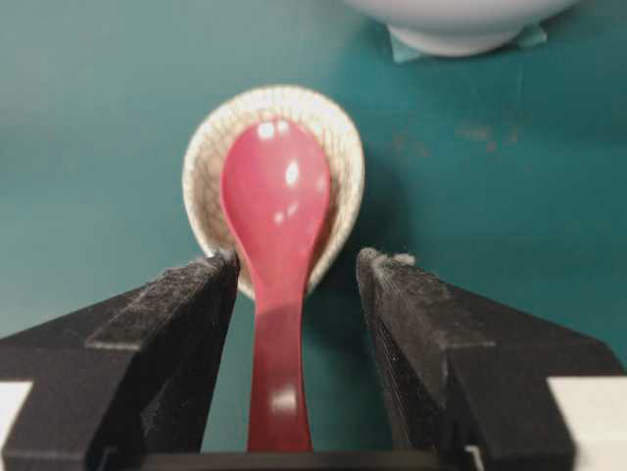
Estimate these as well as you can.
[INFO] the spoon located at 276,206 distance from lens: 22 cm
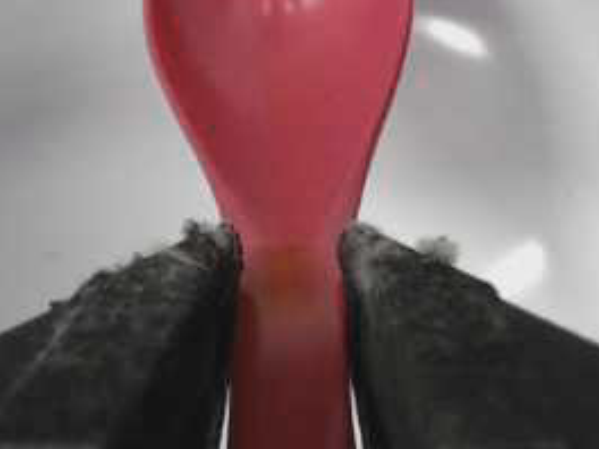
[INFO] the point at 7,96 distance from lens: 23 cm
